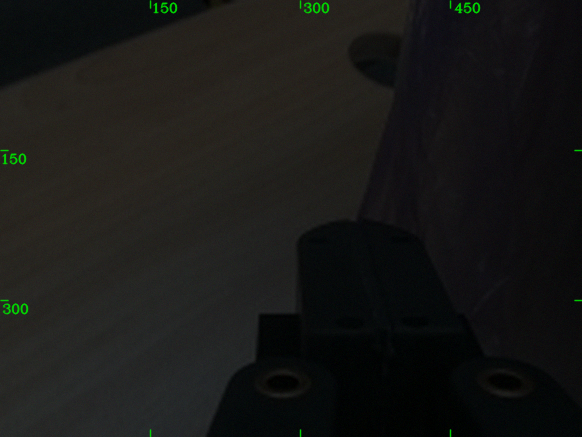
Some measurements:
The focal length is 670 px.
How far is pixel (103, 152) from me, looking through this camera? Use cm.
28 centimeters.
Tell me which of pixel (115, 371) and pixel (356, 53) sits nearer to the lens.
Pixel (115, 371).
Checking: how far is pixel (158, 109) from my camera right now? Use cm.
30 centimeters.
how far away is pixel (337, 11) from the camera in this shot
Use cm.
38 centimeters.
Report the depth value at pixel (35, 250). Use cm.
24 centimeters.
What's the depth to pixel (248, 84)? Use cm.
32 centimeters.
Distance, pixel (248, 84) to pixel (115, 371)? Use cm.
16 centimeters.
